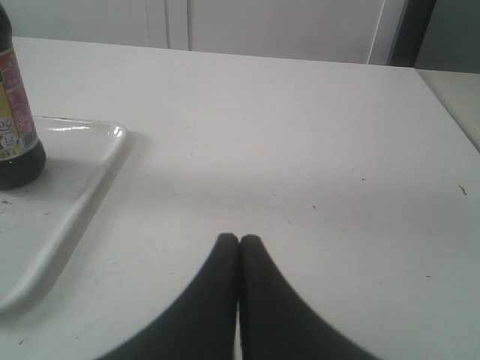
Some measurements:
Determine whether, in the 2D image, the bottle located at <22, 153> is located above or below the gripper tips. above
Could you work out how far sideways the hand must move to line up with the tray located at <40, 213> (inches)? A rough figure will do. left 7 in
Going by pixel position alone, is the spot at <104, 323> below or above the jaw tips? below
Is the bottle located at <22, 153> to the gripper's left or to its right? left
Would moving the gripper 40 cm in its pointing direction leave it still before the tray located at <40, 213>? nope
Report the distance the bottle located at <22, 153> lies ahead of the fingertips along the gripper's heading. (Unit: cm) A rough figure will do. 23 cm
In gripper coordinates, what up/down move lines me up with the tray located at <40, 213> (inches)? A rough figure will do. down 3 in
